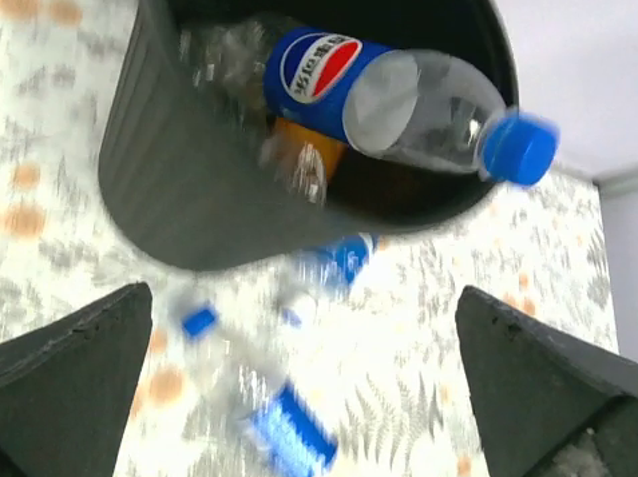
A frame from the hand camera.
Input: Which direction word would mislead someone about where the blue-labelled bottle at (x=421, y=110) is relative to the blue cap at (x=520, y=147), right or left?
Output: right
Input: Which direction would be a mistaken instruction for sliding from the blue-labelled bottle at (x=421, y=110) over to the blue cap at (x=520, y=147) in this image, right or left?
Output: left
